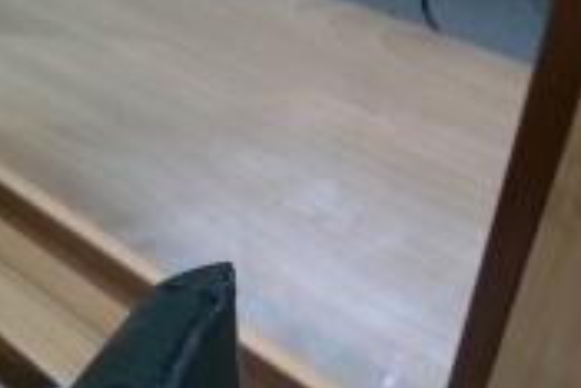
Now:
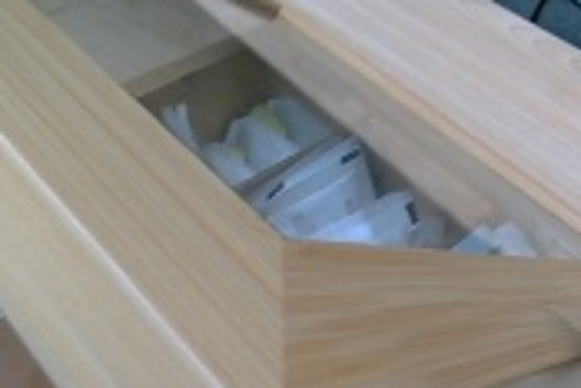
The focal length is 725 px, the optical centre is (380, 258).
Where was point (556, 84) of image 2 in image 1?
[361, 79]
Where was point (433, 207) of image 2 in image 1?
out of view
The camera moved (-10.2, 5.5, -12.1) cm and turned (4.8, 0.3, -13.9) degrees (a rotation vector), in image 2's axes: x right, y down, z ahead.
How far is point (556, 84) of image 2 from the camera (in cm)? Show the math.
Match in image 1: (361, 79)
Lens distortion: small
With the camera's turn undone = (361, 79) rotated by (-4.8, -0.3, 13.9) degrees = (393, 142)
Parallax in x = 393 - 556 = -163 px
Pixels from centre = 393 - 380 = 13 px
Depth = (focal length * move right - pixels from centre * move ahead) / parallax = (725 * (-10.2) - 13 * (-12.1)) / (-163) = (-7395 - (-157.3)) / (-163) = -7237.7 / (-163) = 44.4 cm
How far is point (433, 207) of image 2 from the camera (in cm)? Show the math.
Match in image 1: out of view, so can't triangulate
Depth ~ 29.5 cm
